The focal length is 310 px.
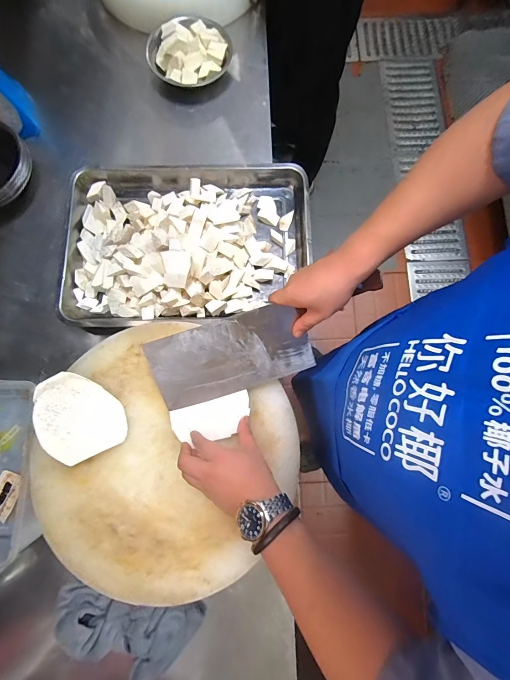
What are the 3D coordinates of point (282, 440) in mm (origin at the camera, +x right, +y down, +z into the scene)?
(43, 155, 481)

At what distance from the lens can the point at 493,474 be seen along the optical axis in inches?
7.67

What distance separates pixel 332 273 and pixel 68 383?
39.3 centimetres

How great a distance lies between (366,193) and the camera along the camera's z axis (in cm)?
144.6

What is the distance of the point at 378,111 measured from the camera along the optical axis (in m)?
1.499

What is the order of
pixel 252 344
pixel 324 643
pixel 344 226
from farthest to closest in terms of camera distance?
pixel 344 226 → pixel 252 344 → pixel 324 643

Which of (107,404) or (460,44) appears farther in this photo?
(460,44)

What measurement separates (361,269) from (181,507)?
425 mm

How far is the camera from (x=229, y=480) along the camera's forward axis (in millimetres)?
384

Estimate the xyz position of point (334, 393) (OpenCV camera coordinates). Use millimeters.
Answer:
(111, 75, 435)

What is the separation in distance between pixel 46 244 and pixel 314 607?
0.726m

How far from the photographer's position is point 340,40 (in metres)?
0.852

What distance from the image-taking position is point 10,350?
0.606 meters

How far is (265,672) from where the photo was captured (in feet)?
1.620

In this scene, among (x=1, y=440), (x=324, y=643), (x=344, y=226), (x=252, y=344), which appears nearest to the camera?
(x=324, y=643)

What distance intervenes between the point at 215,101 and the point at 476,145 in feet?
1.982

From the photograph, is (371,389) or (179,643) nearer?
(371,389)

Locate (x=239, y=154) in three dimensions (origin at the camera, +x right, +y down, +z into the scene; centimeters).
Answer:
(-3.3, -40.3, 67.5)

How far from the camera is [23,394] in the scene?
56.8 centimetres

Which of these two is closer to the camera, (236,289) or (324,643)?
(324,643)

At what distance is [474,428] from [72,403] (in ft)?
1.544

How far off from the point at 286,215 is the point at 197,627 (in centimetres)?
74.2

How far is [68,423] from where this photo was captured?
44.3cm
